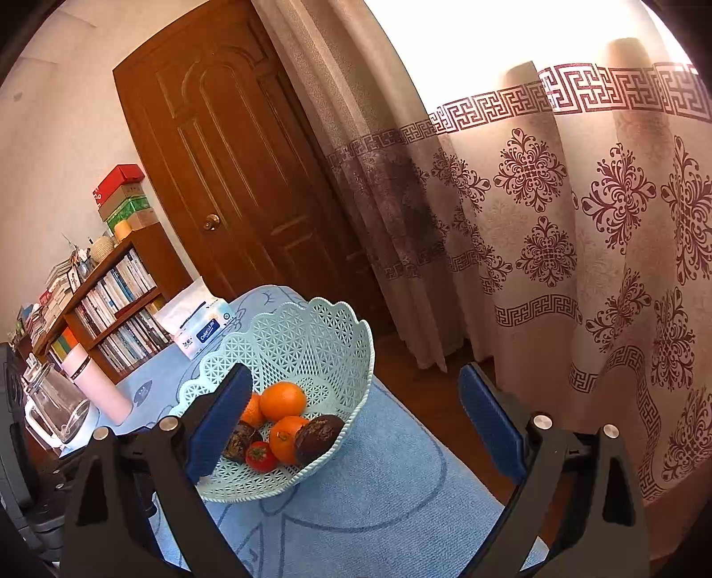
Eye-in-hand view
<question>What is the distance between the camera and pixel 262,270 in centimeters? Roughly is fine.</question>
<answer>121 centimetres</answer>
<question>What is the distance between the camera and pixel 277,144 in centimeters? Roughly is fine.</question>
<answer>101 centimetres</answer>
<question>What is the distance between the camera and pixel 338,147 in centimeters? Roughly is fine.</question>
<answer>72 centimetres</answer>
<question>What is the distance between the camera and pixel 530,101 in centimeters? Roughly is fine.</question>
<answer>27 centimetres</answer>
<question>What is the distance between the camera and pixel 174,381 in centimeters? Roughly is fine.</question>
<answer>37 centimetres</answer>
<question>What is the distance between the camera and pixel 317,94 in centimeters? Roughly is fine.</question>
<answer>64 centimetres</answer>
